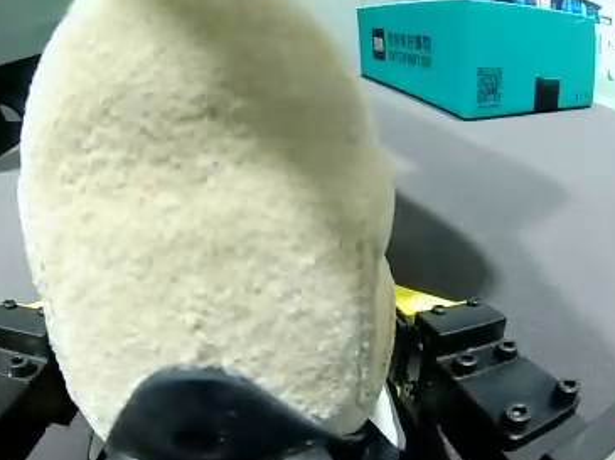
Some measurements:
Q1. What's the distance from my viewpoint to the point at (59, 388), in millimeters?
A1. Estimated at 64 mm.

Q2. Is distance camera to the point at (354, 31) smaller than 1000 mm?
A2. Nope.

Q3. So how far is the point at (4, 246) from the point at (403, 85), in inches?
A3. Somewhere around 21.3 in.

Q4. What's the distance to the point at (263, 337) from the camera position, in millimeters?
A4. Somewhere near 54 mm.

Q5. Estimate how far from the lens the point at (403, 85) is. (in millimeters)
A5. 506 mm from the camera.

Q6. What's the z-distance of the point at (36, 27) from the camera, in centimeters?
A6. 175.5 cm, roughly.

